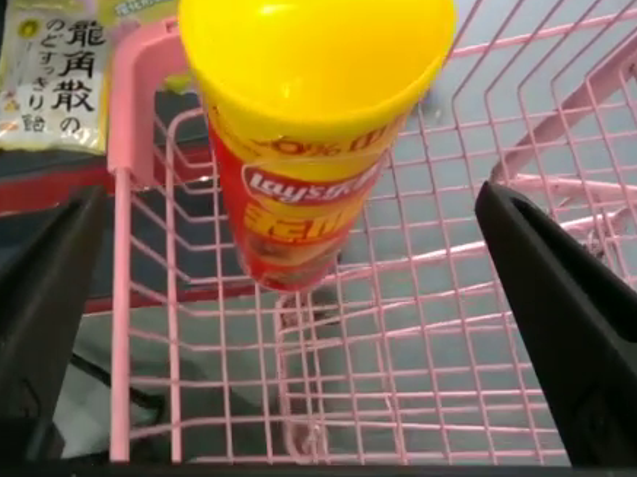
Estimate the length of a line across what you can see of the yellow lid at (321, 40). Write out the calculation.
Real span ≈ 6.5 cm
Endpoints: (182, 40), (451, 40)
Span in the image = 451 − 182 = 269 px
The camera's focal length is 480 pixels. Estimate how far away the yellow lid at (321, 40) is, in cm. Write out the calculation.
Distance from the camera = focal length × real span ÷ span in the image = 480 × 6.5 ÷ 269 = 11.6 cm
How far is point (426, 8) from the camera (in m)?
0.116
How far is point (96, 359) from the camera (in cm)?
93.3
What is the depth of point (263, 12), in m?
0.113
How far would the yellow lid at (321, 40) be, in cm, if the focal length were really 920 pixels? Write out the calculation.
Distance from the camera = focal length × real span ÷ span in the image = 920 × 6.5 ÷ 269 = 22.2 cm
